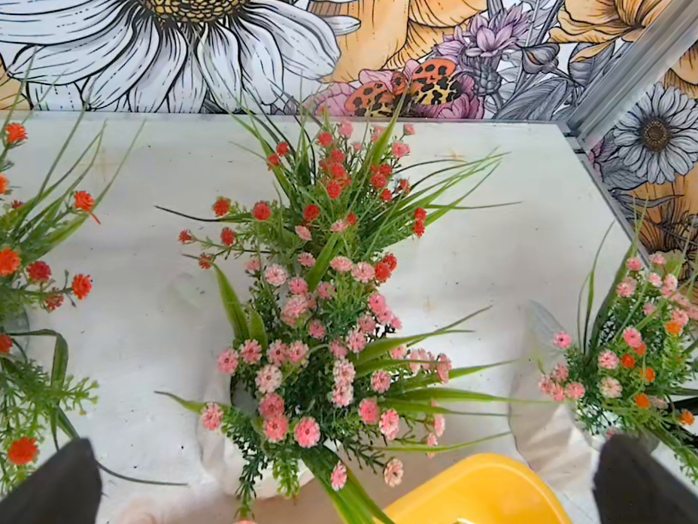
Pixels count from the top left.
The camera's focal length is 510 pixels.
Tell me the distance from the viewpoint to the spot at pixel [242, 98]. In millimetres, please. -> Roughly 505 millimetres from the viewpoint.
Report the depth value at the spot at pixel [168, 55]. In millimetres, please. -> Roughly 439 millimetres from the viewpoint.
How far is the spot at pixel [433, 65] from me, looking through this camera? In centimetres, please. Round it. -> Depth: 54 centimetres.
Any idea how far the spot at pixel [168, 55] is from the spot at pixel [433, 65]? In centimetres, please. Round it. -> About 28 centimetres apart.
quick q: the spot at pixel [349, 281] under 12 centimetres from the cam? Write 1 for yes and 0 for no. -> 0
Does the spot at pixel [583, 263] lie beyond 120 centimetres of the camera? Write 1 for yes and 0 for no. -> 0
